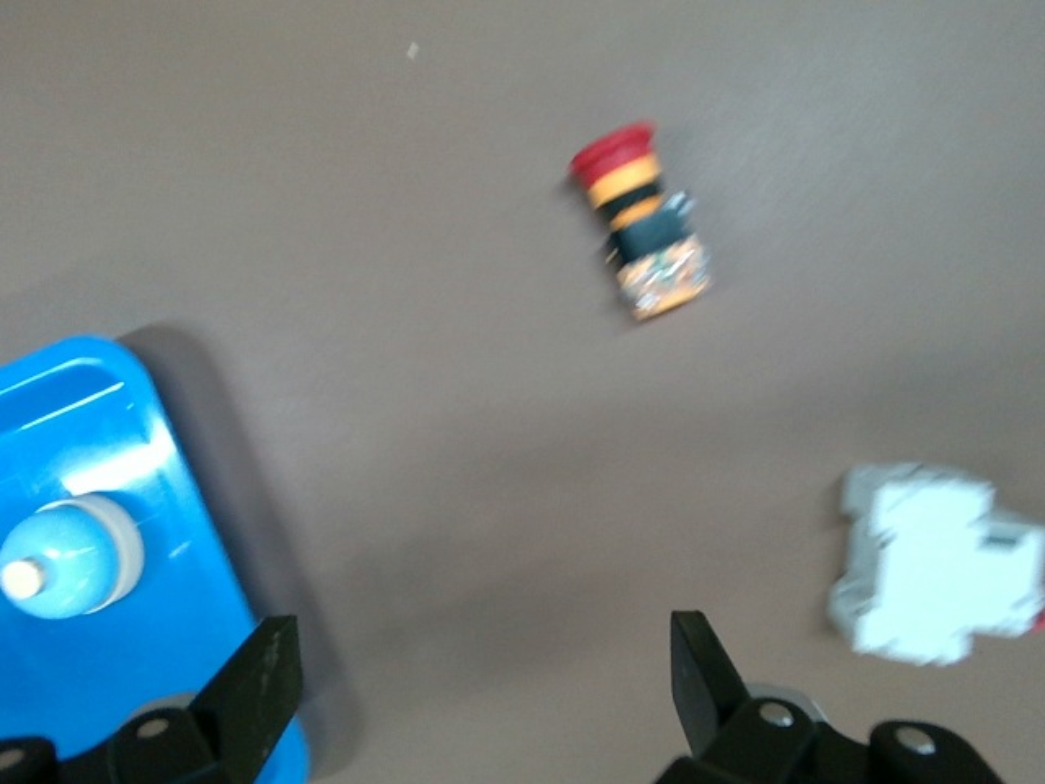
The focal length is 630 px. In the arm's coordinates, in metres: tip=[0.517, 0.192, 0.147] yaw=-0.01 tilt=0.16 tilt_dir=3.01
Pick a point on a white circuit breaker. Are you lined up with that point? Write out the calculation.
White circuit breaker: at (934, 564)
Going straight down, the gripper lands at: (548, 484)
Offset right in the picture ≈ 0.166 m
Offset up in the picture ≈ -0.023 m
Picture right, in the arm's axes = (cos(yaw), sin(yaw)) = (cos(-0.01), sin(-0.01)) = (1.000, -0.010)
Picture up, in the arm's axes = (-sin(yaw), cos(yaw)) = (0.010, 1.000)
Move = offset right · picture right + offset up · picture up = 0.166 · (1.000, -0.010) + (-0.023) · (0.010, 1.000) = (0.166, -0.025) m
Target = tip + move = (0.517, 0.192) + (0.166, -0.025) = (0.683, 0.167) m
Length of the move = √(0.166² + (-0.025)²) = 0.168 m
Lined up (within 0.02 m)? 0.168 ≥ 0.02, so no
